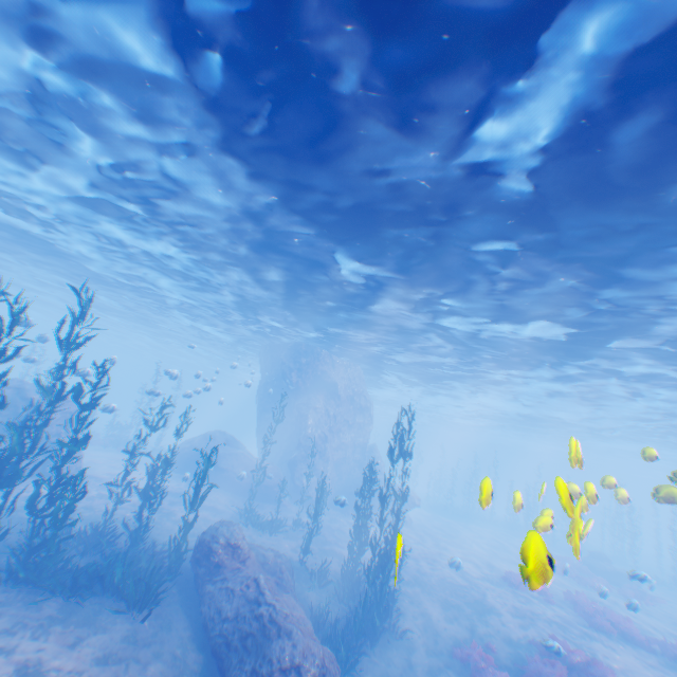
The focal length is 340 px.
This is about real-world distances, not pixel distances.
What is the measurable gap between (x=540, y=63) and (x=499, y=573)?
25498mm

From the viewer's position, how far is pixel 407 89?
6996mm

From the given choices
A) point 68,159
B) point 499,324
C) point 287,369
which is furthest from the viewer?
point 287,369

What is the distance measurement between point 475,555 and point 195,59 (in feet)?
98.7

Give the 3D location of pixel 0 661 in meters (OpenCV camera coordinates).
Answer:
(-6.60, 6.31, 6.61)

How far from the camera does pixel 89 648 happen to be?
761 centimetres

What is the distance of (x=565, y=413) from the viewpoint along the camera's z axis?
32062mm

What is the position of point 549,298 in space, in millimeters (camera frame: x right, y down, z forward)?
(8373, -1574, 13430)

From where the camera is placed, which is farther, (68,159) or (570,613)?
(570,613)

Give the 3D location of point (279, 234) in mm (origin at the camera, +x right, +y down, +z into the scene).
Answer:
(-2355, -4180, 13578)

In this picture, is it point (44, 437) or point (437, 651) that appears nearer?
point (437, 651)

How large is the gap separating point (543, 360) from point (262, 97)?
19.7 meters

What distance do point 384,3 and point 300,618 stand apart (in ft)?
52.4

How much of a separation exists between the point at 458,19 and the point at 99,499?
73.0ft

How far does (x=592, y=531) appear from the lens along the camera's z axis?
63750 mm

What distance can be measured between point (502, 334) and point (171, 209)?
55.1 feet

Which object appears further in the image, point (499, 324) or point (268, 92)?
point (499, 324)

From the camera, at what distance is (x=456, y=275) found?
13406 millimetres

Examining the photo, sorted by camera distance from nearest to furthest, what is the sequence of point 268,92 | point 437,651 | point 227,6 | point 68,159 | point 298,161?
point 227,6, point 268,92, point 298,161, point 68,159, point 437,651

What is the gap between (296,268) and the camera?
1612 centimetres

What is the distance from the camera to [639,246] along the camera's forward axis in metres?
9.66

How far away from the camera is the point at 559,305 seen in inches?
540

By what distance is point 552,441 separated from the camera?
53375mm
